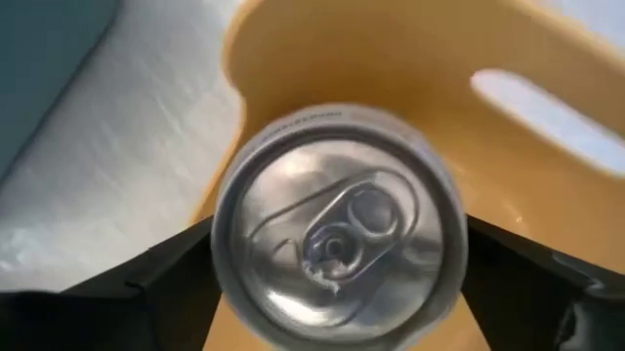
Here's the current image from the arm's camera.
[INFO] Euclidean distance to the silver can at (x=337, y=229) from fingertips: 3.8cm.
